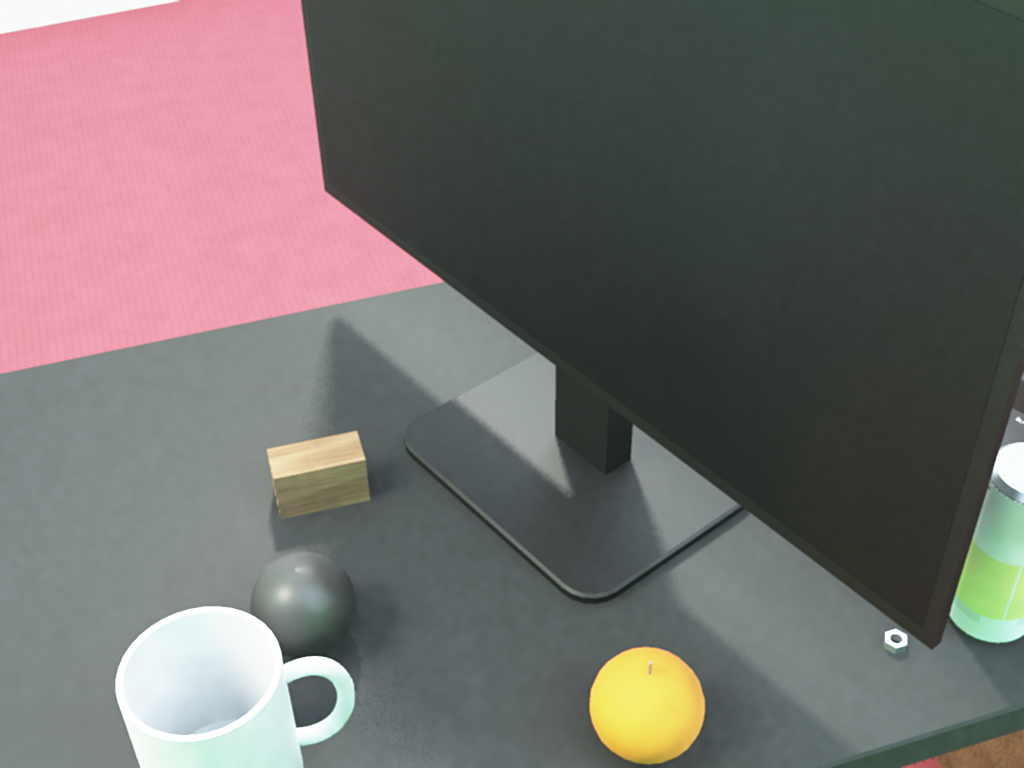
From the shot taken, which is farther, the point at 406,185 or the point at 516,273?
the point at 406,185

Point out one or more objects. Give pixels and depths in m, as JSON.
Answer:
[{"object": "nut", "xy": [896, 637], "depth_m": 0.887}, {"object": "ball", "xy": [304, 603], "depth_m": 0.843}]

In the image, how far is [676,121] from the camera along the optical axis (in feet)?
2.437

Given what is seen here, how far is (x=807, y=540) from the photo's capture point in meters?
0.816

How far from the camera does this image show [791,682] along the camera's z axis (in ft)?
2.839

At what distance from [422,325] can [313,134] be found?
1.988m

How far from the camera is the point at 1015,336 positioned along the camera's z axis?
62.5 cm

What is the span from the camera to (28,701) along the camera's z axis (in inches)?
33.98

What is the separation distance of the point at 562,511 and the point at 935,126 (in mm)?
436

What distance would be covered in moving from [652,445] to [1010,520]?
0.912 feet

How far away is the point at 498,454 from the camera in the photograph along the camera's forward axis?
1007 millimetres

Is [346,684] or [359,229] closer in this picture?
[346,684]

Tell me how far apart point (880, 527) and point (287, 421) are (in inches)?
18.79

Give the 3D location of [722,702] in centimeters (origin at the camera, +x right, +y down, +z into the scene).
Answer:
(13.0, 19.7, 85.5)

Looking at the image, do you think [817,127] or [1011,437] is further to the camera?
[1011,437]

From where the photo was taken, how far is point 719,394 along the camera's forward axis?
32.33 inches

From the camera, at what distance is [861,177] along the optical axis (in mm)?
656

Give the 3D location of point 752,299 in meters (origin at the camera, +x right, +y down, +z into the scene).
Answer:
(0.132, -0.046, 0.759)
